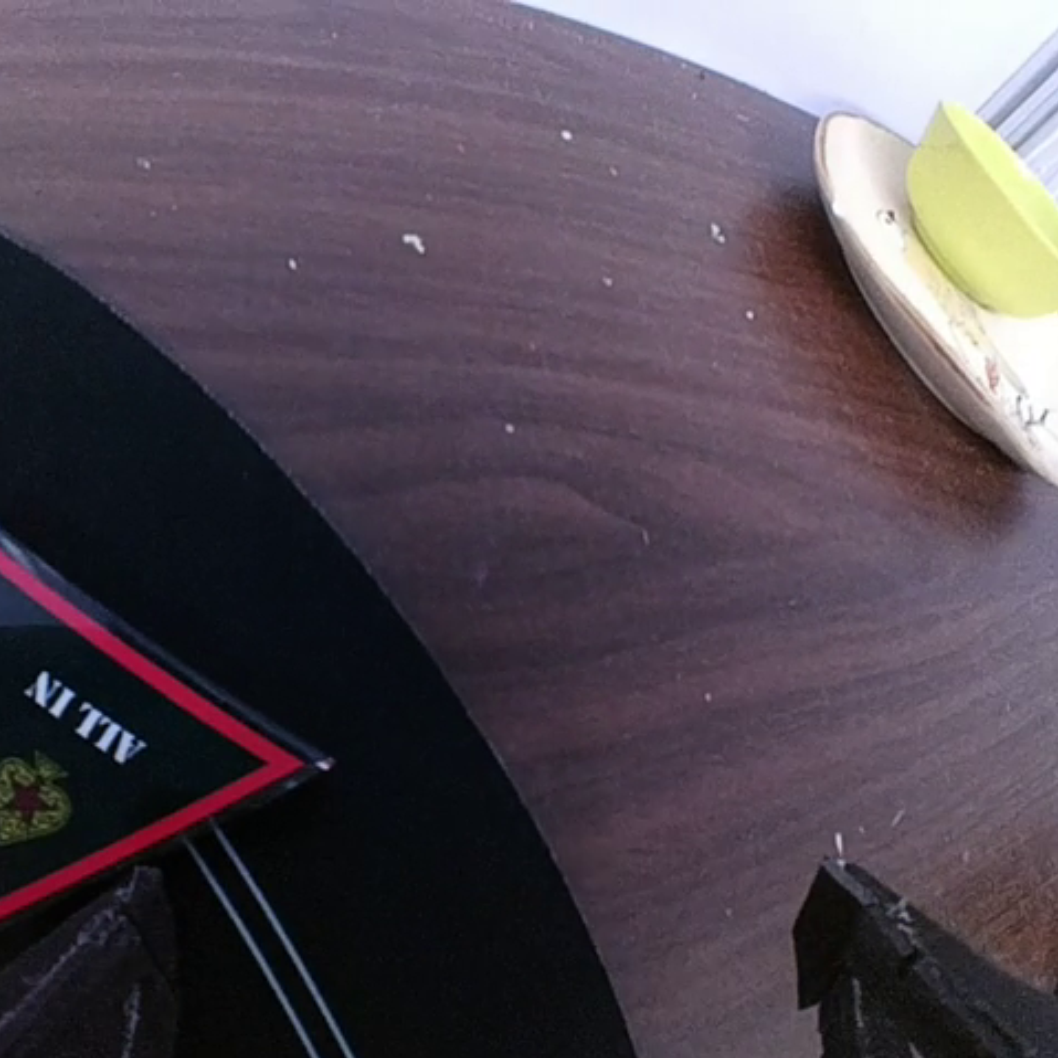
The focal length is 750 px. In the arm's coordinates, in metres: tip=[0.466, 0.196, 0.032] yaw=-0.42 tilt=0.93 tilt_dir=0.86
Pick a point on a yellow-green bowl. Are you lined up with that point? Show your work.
Yellow-green bowl: at (992, 226)
Where the gripper would land if it went straight down: (447, 918)
Error right in the picture ~ 0.209 m
Error up in the picture ~ 0.217 m
Picture right, in the arm's axes = (cos(yaw), sin(yaw)) = (cos(-0.42), sin(-0.42)) = (0.913, -0.408)
Picture up, in the arm's axes = (-sin(yaw), cos(yaw)) = (0.408, 0.913)
Move = error right * picture right + error up * picture up = 0.209 * (0.913, -0.408) + 0.217 * (0.408, 0.913) = (0.279, 0.113) m
Target = tip + move = (0.466, 0.196) + (0.279, 0.113) = (0.745, 0.309) m
Length of the move = sqrt(0.279**2 + 0.113**2) = 0.301 m
Lined up (within 0.02 m)? 0.301 >= 0.02, so no
